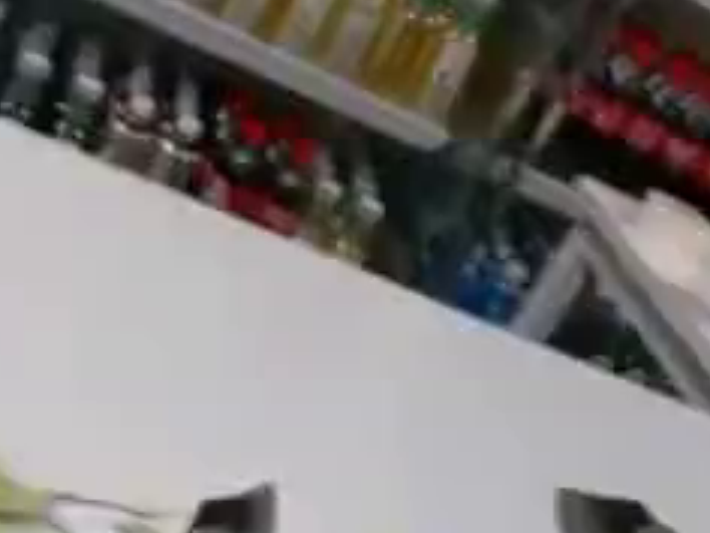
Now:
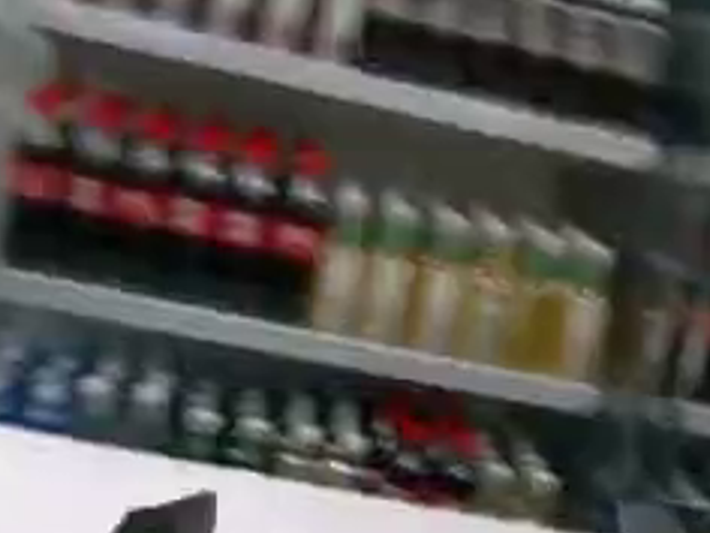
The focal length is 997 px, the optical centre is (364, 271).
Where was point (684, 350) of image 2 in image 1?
[542, 117]
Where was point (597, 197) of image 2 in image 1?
out of view
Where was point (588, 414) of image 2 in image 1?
[431, 154]
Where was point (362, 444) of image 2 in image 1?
[197, 128]
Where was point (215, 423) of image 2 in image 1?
[45, 70]
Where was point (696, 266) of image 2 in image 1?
[577, 34]
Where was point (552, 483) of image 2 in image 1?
[378, 212]
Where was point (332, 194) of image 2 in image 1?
out of view
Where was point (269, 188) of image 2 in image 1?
out of view
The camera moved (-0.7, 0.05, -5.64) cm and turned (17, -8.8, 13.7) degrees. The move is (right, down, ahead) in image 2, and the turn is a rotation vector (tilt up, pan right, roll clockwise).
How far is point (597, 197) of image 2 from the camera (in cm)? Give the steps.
Same point in image 1: out of view, so can't triangulate
Estimated depth ≈ 163.0 cm
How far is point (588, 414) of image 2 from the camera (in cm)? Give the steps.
Same point in image 1: (431, 154)
Lens distortion: small
Without the rotation = (431, 154) rotated by (-17, 8.8, -13.7) degrees = (594, 419)
Parallax in x = 594 − 588 = 6 px, too small to triangulate
Estimated depth ≈ 146.2 cm
